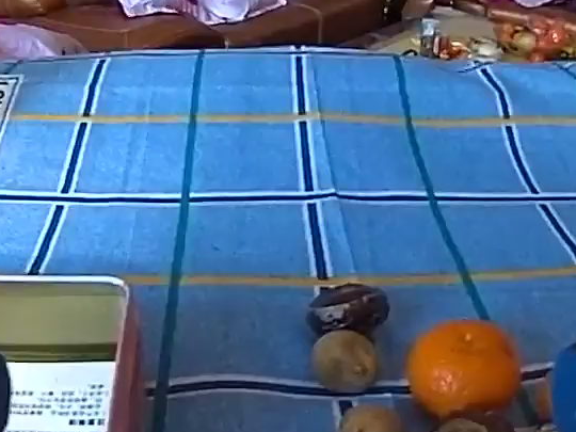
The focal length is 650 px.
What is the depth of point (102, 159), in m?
0.43
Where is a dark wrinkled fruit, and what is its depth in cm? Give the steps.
Position in the image: (340, 306)
Edge pixels: (308, 308), (388, 308)
Size in the image = 388 − 308 = 80 px
Physical size ≈ 3.7 cm
Depth = focal length × physical size / size in the image = 650 × 3.7 / 80 = 30.1 cm
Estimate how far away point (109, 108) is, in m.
0.46
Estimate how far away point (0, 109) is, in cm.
45.7
